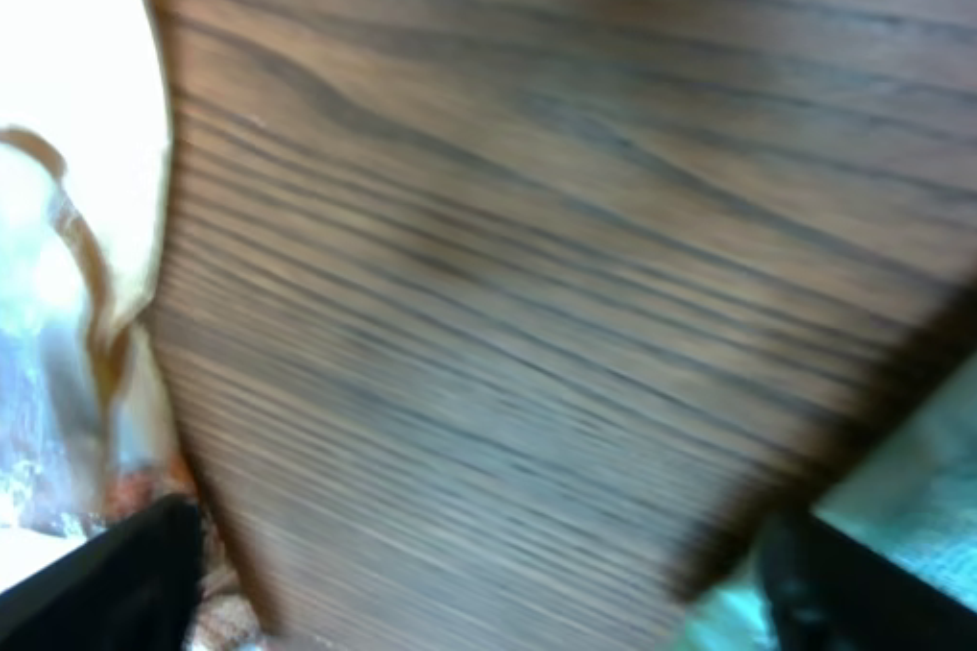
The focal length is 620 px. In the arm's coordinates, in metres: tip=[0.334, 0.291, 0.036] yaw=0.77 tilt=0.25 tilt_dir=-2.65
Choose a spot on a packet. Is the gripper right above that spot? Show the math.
Packet: at (33, 452)
Going straight down, the gripper lands at: (542, 399)
Gap right in the picture: about -0.114 m
Gap up in the picture: about -0.017 m
Picture right, in the arm's axes = (cos(yaw), sin(yaw)) = (cos(0.77), sin(0.77)) = (0.718, 0.696)
Picture up, in the arm's axes = (-sin(yaw), cos(yaw)) = (-0.696, 0.718)
Move = gap right * picture right + gap up * picture up = -0.114 * (0.718, 0.696) + (-0.017) * (-0.696, 0.718) = (-0.070, -0.092) m
Target = tip + move = (0.334, 0.291) + (-0.070, -0.092) = (0.264, 0.199) m
Length of the move = sqrt((-0.070)^2 + (-0.092)^2) = 0.116 m
Lined up (within 0.02 m)? 0.116 >= 0.02, so no
